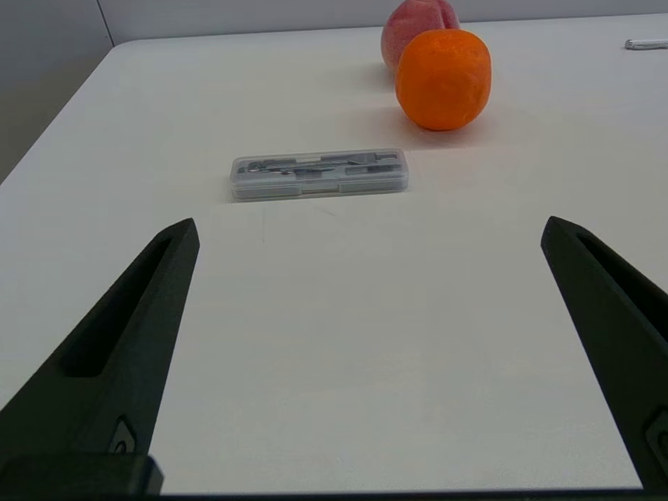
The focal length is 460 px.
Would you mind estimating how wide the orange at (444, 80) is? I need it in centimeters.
7.3 cm

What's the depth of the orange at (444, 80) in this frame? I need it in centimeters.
34.3 cm

